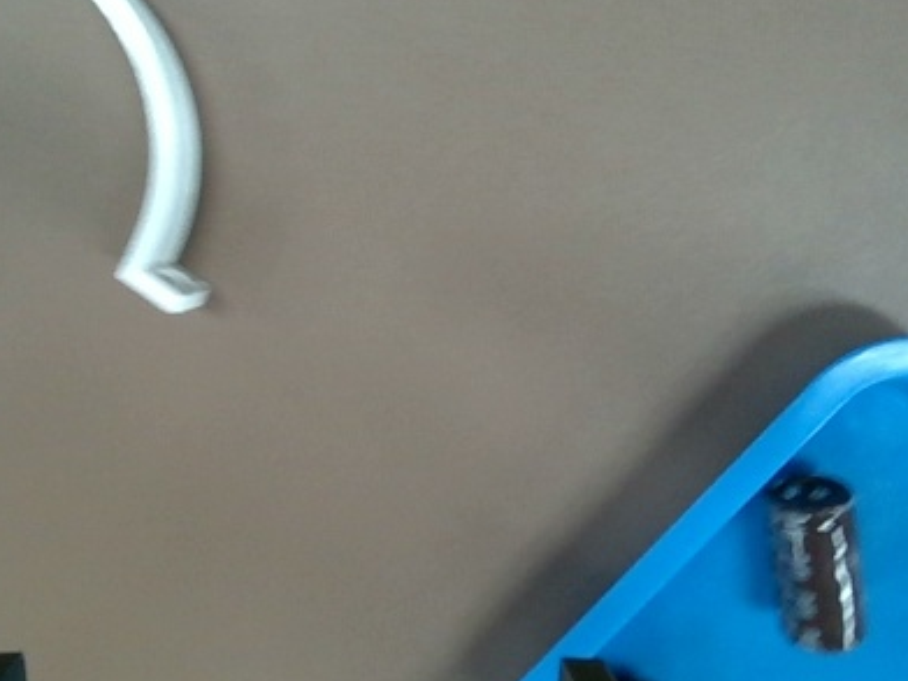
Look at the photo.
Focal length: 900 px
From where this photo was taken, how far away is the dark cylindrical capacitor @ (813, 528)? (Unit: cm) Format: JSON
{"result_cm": 32.0}
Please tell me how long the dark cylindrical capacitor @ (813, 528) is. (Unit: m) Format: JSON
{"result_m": 0.064}
